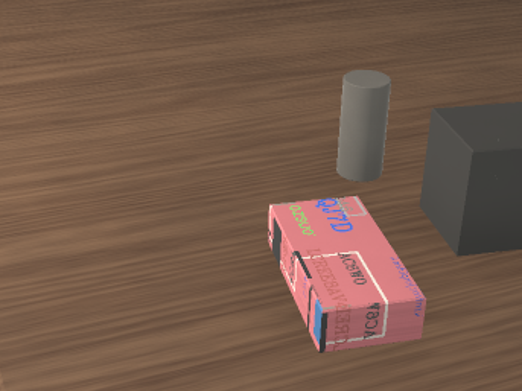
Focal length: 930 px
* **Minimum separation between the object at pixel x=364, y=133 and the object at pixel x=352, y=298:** 2.4 inches
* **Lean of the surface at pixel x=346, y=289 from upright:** 90°
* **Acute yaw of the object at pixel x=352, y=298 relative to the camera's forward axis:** 14°
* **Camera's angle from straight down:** 61°
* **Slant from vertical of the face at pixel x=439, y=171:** 0°
